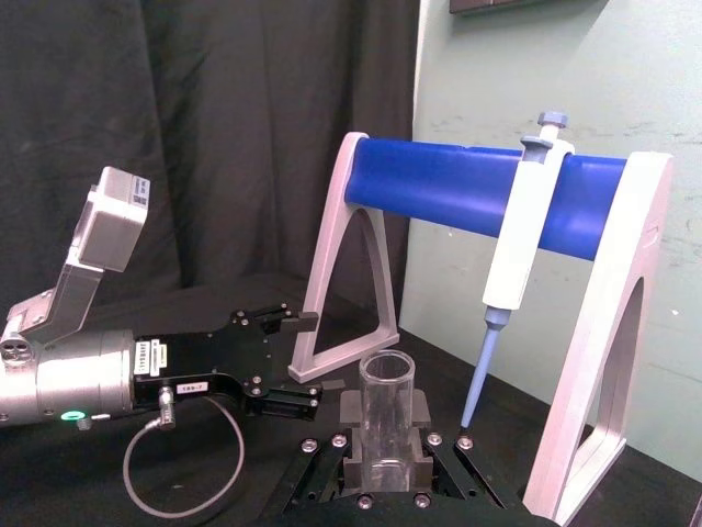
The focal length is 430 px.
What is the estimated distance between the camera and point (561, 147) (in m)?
0.293

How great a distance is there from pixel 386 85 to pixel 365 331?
0.500 m

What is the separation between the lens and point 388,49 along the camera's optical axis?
82.7 cm

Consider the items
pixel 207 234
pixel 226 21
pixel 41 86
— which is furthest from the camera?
pixel 207 234

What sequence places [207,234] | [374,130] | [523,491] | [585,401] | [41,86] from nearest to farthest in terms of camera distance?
[585,401] → [523,491] → [41,86] → [207,234] → [374,130]

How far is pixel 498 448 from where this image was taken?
1.350ft

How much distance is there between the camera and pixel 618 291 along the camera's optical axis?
27.1 cm

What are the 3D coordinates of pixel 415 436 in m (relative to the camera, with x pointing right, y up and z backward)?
(0.021, -0.056, -0.141)

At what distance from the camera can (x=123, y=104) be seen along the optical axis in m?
0.618

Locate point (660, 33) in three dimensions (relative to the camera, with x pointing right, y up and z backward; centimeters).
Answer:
(42.0, 31.2, -58.0)

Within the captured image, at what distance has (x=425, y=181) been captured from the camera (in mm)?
392

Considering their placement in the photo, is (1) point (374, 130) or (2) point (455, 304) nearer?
(1) point (374, 130)

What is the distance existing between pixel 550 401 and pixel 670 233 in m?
0.378

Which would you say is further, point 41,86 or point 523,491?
point 41,86

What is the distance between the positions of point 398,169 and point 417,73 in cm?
57.1

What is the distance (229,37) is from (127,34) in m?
0.156

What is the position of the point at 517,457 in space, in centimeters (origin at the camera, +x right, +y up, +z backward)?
(15.6, -18.0, -40.1)

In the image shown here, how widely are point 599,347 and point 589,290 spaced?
0.037m

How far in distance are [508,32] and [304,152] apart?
0.411 metres

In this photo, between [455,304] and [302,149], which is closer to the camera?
[302,149]

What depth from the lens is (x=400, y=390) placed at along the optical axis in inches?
5.17

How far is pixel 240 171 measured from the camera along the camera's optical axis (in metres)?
0.773

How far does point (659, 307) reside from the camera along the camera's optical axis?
2.134ft
